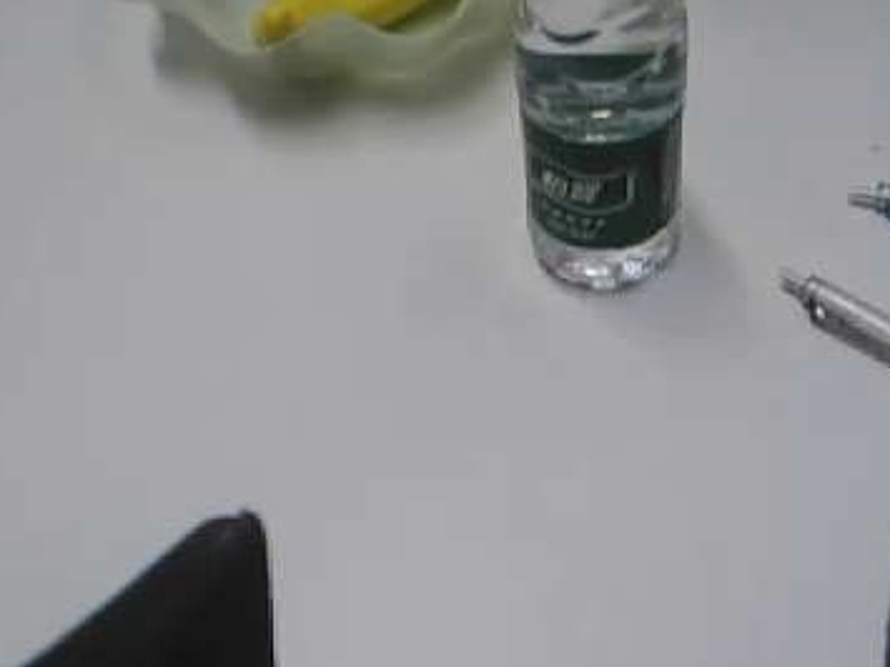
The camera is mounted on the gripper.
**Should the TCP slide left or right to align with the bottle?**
Right.

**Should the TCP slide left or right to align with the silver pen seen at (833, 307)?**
Right.

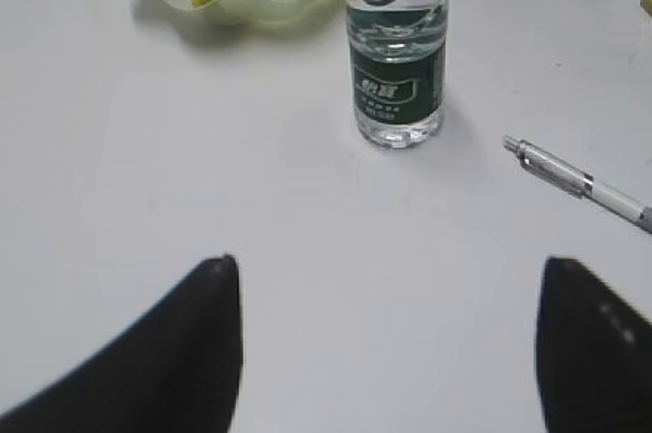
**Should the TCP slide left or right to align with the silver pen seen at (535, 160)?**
Right.

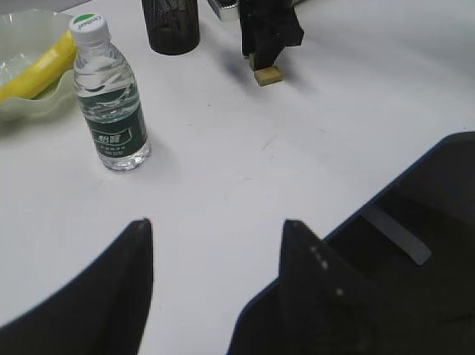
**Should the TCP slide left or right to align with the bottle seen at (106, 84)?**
Left.

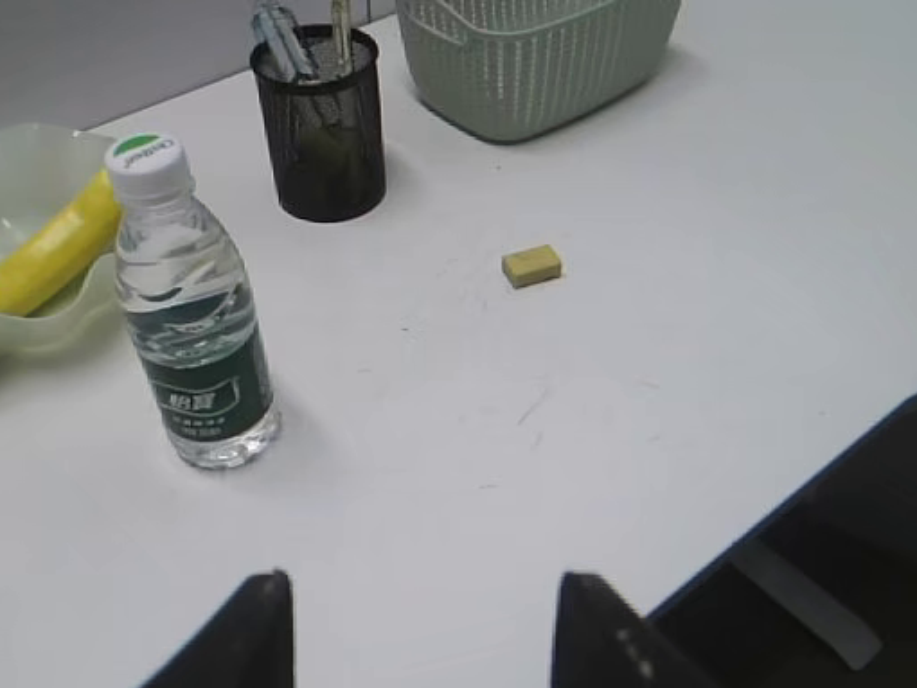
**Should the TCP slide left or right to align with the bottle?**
Left.

